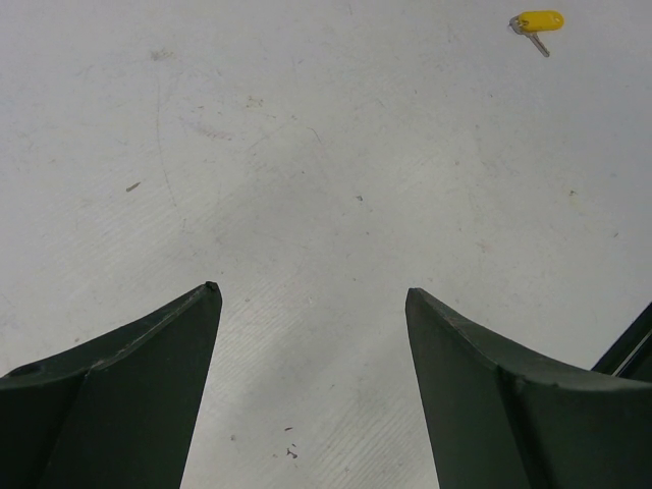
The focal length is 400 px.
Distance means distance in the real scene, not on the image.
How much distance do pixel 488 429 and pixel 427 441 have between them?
0.793 feet

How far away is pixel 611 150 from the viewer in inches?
14.34

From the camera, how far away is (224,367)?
291mm

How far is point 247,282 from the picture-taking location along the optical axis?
0.308 m

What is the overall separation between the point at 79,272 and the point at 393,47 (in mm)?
336

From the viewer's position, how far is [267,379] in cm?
29.0

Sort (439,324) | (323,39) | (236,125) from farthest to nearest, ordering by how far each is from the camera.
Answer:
(323,39)
(236,125)
(439,324)

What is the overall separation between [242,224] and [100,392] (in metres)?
0.253

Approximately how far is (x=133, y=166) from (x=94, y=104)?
0.071 meters

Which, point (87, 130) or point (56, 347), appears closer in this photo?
point (56, 347)

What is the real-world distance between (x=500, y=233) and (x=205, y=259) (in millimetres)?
242

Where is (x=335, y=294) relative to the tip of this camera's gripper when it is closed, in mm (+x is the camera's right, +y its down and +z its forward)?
(14, 18, 161)

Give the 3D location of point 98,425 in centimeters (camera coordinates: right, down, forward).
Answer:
(-4.1, 3.2, 7.3)

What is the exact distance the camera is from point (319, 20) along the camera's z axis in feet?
1.248

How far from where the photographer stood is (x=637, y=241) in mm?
341

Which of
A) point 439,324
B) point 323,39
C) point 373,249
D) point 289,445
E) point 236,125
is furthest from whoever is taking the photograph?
point 323,39

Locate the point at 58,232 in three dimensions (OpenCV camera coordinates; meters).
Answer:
(-0.206, -0.013, 0.308)

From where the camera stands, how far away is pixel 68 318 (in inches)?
11.50

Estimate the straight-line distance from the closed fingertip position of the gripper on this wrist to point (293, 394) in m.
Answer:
0.166

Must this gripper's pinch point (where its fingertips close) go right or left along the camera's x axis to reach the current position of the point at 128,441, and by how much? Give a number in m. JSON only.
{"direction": "left", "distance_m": 0.036}

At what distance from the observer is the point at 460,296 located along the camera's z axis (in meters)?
0.317

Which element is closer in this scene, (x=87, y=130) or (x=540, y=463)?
(x=540, y=463)

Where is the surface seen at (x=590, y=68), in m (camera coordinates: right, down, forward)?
(0.261, -0.177, 0.388)

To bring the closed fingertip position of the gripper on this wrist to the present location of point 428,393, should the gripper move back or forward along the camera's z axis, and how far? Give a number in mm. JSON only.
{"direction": "back", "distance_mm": 31}

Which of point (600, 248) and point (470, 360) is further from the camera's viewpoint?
point (600, 248)

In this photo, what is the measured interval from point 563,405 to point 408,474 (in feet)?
0.885

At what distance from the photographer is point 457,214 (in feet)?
1.102
